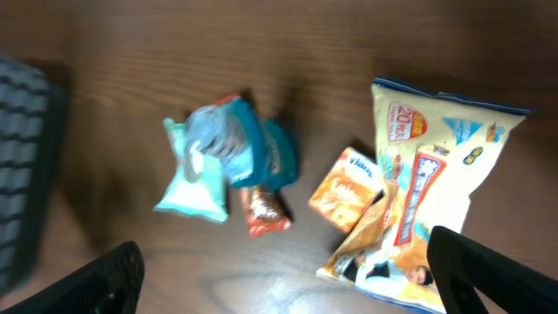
Forward distance along the tool axis, fingertips to the teal packet at pixel (194, 195)?
(1) 97 mm
(2) 206 mm
Answer: (2) 206 mm
Left or right of the gripper: the teal packet at pixel (194, 195)?
(1) left
(2) right
Answer: (1) left
